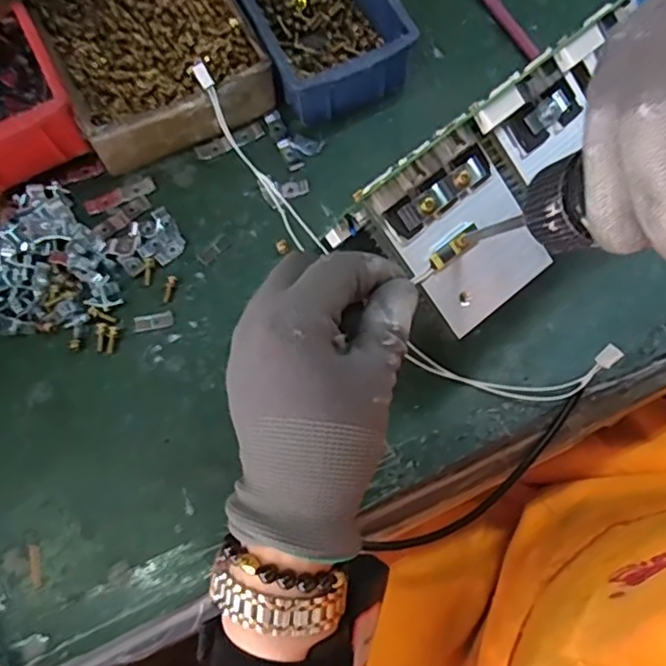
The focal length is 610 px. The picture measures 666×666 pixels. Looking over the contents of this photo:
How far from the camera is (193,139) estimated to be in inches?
17.94

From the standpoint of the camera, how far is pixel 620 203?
150 mm

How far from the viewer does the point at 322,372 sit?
25.5cm

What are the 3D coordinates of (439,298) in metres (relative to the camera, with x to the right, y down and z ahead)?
(0.055, -0.016, 0.313)

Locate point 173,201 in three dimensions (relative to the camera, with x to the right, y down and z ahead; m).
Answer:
(-0.111, -0.090, 0.447)

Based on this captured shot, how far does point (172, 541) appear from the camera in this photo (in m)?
0.376

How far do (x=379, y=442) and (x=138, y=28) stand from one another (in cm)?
37.6

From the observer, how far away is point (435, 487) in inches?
14.94

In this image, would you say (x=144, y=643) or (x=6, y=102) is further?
(x=6, y=102)

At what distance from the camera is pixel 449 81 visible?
471mm

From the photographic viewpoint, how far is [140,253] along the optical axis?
0.434 m

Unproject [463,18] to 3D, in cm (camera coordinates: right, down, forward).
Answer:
(10.1, -23.8, 48.8)

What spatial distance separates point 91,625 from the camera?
14.11 inches

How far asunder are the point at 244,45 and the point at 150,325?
20.4 centimetres

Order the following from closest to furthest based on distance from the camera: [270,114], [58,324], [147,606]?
[147,606]
[58,324]
[270,114]

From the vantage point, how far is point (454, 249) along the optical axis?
1.018 feet

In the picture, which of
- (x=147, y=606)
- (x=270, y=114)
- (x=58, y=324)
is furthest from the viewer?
(x=270, y=114)

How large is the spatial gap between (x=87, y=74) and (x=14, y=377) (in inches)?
8.54

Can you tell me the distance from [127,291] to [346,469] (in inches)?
9.39

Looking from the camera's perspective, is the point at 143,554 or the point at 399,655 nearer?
the point at 143,554

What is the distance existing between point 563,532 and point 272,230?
313mm

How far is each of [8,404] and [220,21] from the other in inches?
11.91

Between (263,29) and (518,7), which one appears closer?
(263,29)
